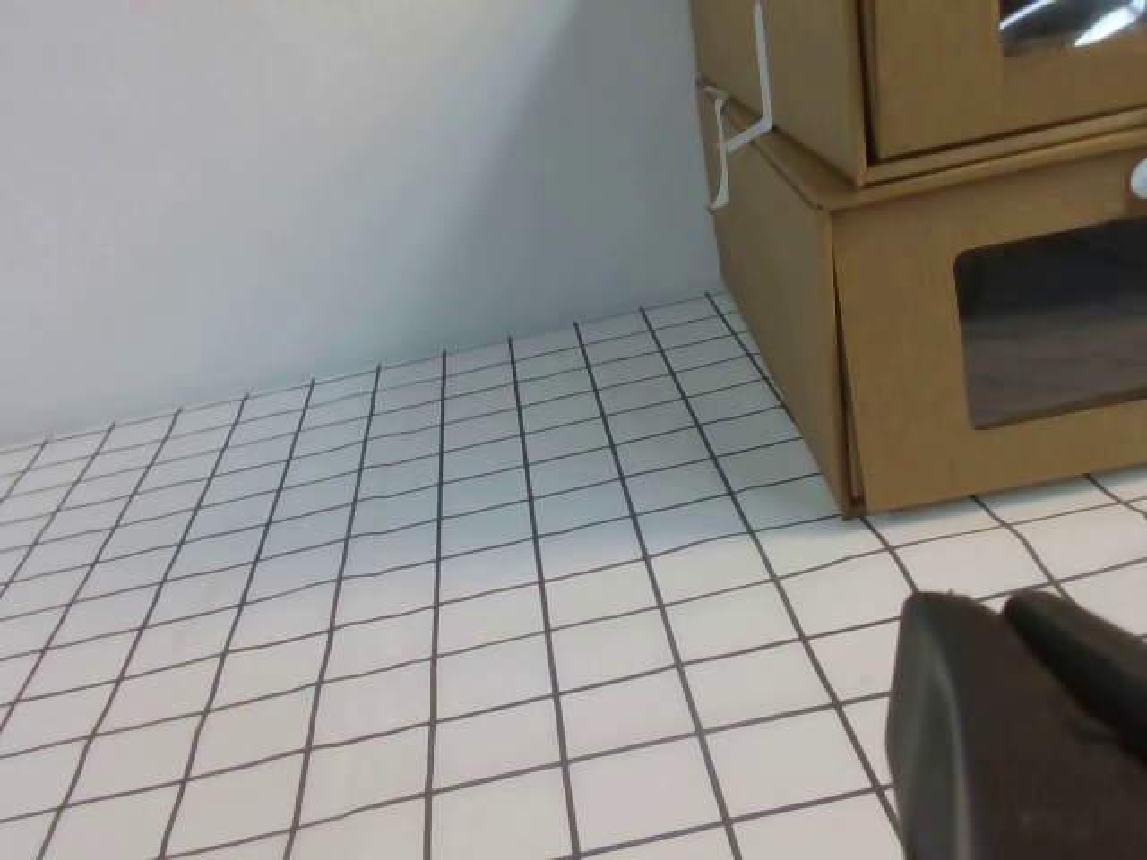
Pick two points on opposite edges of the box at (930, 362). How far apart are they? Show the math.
Physical span ≈ 13.9 cm
Opposite edges: (930, 176), (930, 502)
Apparent span = 502 − 176 = 326 px
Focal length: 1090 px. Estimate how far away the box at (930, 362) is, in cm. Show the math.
Distance = focal length × physical span / apparent span = 1090 × 13.9 / 326 = 46.5 cm
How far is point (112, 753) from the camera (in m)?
0.448
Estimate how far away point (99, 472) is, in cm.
72.7
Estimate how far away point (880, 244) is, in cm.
43.0
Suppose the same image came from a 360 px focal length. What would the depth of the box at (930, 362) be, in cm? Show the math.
Distance = focal length × physical span / apparent span = 360 × 13.9 / 326 = 15.3 cm
